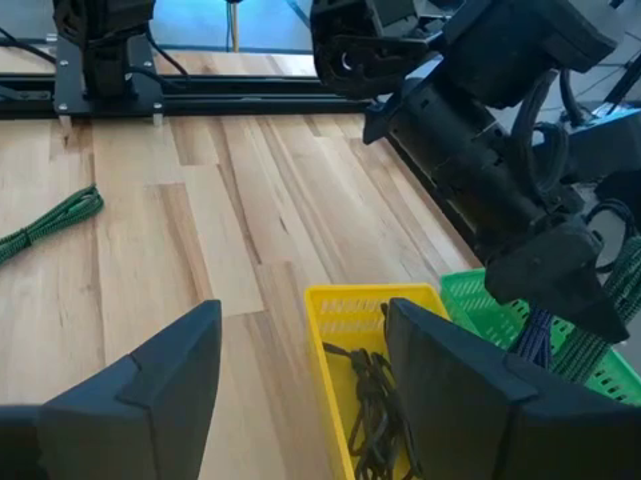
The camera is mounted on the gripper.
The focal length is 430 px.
- Side offset from my fingertips to the yellow basket at (x=358, y=310) in m?
- 0.063 m to the right
- how far do the fingers have to go forward to get to the yellow basket at (x=358, y=310)
I need it in m.
- 0.216 m
